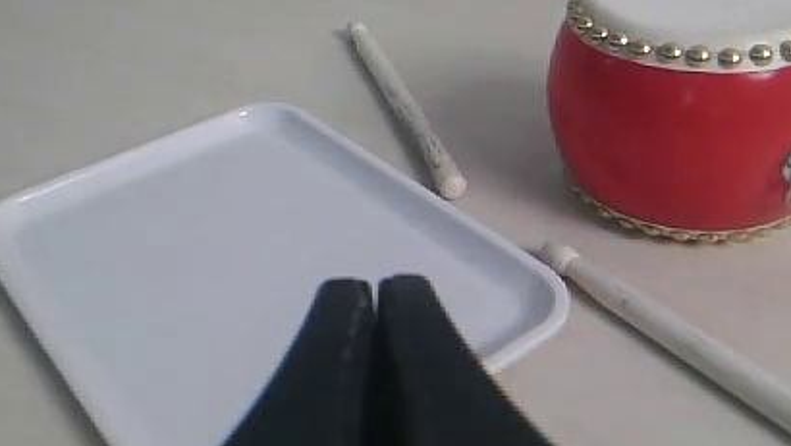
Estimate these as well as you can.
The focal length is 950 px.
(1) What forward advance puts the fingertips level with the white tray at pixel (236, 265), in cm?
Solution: About 30.1 centimetres.
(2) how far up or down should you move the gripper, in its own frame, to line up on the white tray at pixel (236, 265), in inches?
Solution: Move 6.7 inches down.
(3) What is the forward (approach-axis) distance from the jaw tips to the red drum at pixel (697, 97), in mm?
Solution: Close to 280 millimetres.
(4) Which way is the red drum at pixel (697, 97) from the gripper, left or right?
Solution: Right, I think.
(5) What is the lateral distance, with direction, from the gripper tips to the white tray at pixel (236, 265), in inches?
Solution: About 2.3 inches to the left.
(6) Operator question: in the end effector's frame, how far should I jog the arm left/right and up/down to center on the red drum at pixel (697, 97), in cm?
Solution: Shift 14.7 centimetres to the right and 7.5 centimetres down.
